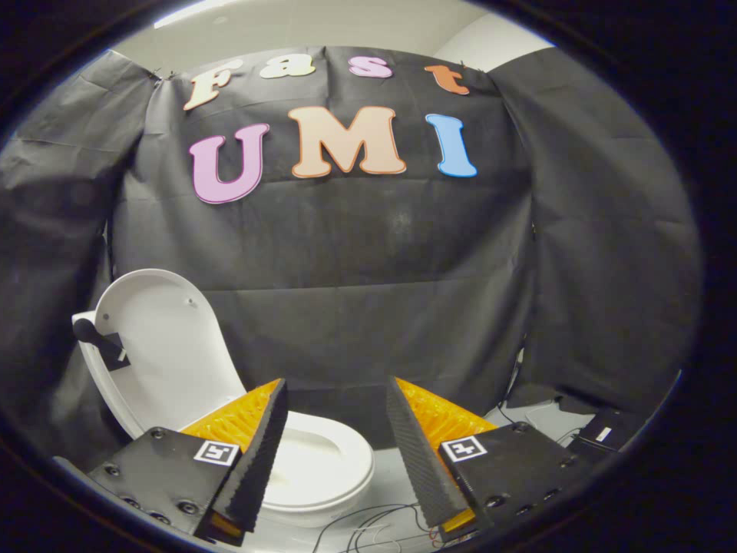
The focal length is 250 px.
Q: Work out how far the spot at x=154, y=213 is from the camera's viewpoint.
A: ~60.0 centimetres.
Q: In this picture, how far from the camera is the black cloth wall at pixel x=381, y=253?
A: ~73.3 centimetres.
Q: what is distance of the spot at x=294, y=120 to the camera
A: ~62.7 centimetres.
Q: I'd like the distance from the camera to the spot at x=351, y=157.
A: ~66.3 centimetres.
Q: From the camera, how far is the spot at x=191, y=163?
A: ~61.7 centimetres.
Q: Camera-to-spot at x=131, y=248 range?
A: ~57.6 centimetres.
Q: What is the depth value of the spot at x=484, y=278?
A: ~78.7 centimetres.
